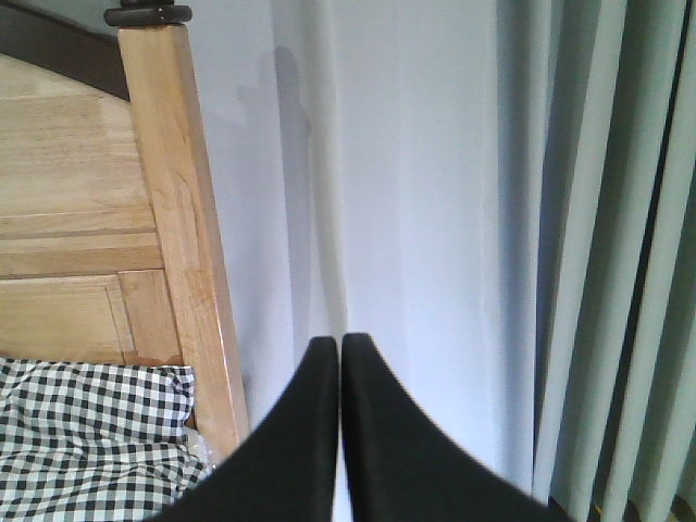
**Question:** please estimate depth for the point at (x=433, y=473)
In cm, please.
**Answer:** The point at (x=433, y=473) sits about 7 centimeters away.

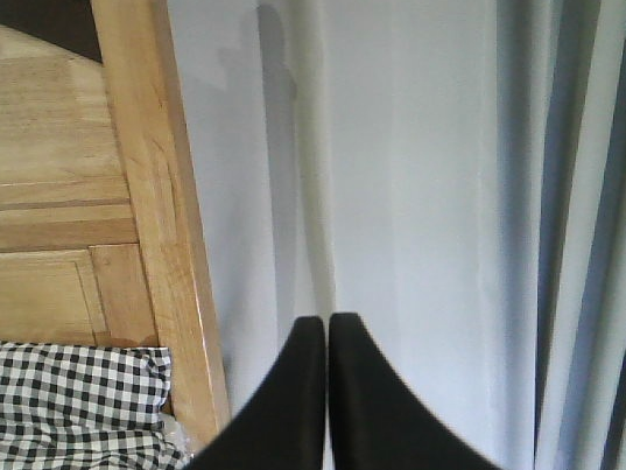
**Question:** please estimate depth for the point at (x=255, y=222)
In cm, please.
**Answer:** The point at (x=255, y=222) sits about 82 centimeters away.

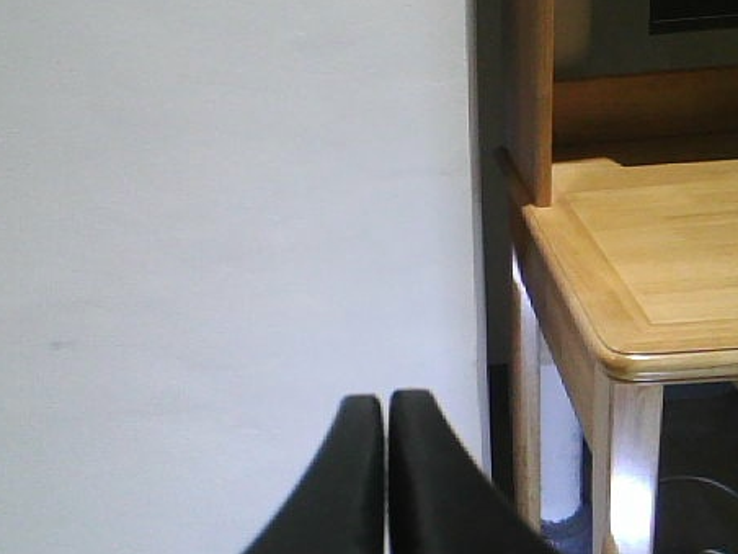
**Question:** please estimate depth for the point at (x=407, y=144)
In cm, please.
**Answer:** The point at (x=407, y=144) sits about 78 centimeters away.

